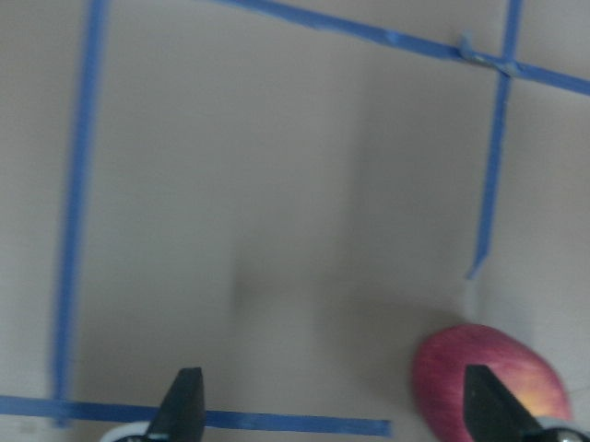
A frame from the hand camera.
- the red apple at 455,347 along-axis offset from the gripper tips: 0.088 meters
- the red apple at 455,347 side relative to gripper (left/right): Right
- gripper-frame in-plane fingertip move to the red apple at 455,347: Right 0.079 meters and down 0.026 meters
